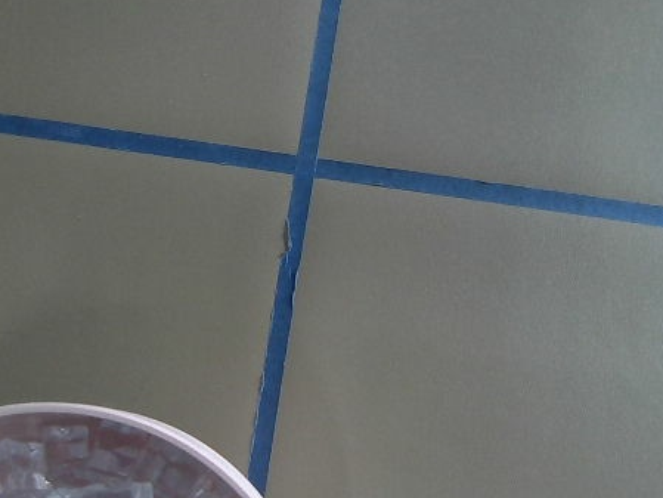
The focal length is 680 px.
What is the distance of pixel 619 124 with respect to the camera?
34.3 cm

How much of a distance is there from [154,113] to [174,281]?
0.09m

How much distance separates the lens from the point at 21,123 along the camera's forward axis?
1.140ft

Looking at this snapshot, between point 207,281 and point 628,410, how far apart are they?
216 millimetres

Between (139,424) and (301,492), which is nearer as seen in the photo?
(139,424)

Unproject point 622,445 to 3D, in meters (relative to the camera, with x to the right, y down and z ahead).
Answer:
(0.142, 0.096, 0.332)

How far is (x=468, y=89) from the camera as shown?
0.35m

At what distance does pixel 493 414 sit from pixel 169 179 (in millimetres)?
199

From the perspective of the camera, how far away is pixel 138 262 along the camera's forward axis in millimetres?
341

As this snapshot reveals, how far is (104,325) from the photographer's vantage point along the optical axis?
33.9 centimetres

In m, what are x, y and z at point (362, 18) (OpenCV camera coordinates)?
(0.016, -0.116, 0.349)

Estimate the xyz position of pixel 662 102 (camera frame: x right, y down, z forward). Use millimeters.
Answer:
(164, -72, 344)

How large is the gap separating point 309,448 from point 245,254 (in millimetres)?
101

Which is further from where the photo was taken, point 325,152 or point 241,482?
point 325,152

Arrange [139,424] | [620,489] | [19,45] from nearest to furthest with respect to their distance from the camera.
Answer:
[139,424], [620,489], [19,45]

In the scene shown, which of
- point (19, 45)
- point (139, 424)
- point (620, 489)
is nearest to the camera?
point (139, 424)

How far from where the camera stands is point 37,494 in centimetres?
28.3

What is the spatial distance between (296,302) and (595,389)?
0.15 m

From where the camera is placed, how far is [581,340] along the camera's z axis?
0.34 metres

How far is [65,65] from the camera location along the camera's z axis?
0.35 m

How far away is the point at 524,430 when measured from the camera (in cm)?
33.3

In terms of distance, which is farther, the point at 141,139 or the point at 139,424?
the point at 141,139

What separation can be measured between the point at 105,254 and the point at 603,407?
25.7cm
